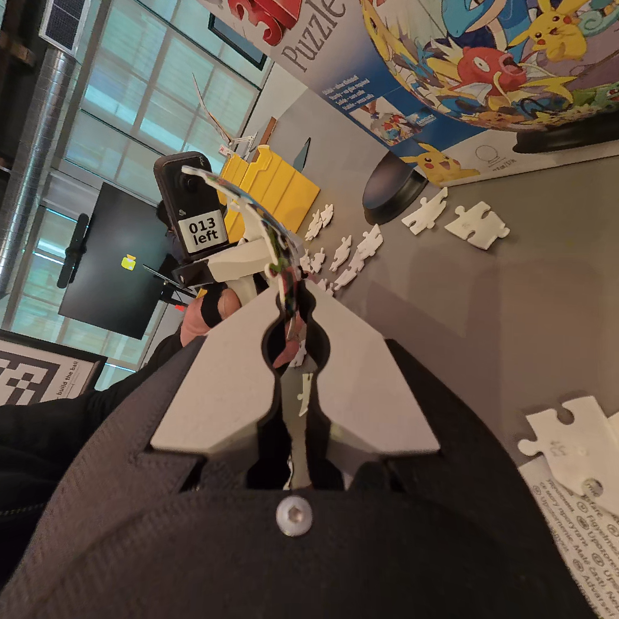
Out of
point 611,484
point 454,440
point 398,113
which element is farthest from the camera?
point 398,113

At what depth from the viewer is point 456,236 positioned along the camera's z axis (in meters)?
0.200

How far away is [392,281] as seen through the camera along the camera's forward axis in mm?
238

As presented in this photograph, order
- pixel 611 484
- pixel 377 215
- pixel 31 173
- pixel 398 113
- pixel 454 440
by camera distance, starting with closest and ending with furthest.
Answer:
pixel 454 440
pixel 611 484
pixel 398 113
pixel 377 215
pixel 31 173

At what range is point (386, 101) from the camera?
16.4 centimetres

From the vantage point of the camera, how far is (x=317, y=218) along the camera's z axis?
42.8 centimetres

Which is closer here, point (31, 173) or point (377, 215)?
point (377, 215)

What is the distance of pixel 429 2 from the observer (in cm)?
10.8

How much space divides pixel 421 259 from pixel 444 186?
0.179 feet

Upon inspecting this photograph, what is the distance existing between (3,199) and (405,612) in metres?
5.176

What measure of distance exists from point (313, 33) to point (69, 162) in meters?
5.268

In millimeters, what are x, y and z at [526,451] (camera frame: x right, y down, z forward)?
(85, 56, 122)

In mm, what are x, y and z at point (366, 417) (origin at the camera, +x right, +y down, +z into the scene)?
(13, 25, 71)

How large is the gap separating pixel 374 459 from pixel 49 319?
5.644m

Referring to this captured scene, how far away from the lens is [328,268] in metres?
0.349

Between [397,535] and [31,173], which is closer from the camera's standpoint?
[397,535]

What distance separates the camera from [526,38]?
108 millimetres

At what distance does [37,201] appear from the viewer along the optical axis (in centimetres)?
360.7

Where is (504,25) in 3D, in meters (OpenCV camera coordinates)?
(0.067, -0.098, 0.107)

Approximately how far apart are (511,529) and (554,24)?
14.5 centimetres

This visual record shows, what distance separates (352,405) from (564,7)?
13.5 cm

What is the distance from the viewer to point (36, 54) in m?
3.059
